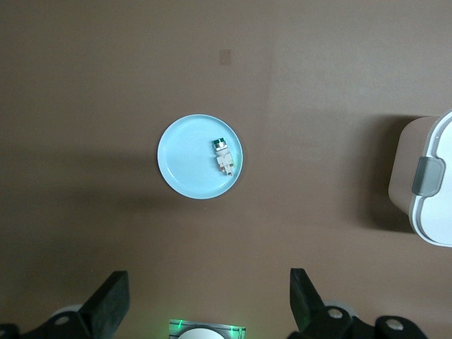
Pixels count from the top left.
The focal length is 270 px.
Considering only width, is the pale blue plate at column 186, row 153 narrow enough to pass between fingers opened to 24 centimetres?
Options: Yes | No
Yes
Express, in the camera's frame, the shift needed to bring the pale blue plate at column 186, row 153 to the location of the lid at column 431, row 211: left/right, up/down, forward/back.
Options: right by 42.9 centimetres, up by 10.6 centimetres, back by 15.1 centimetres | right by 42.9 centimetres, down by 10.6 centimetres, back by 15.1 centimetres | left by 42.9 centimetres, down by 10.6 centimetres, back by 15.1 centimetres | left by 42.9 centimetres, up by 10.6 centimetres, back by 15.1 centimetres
right by 42.9 centimetres, down by 10.6 centimetres, back by 15.1 centimetres
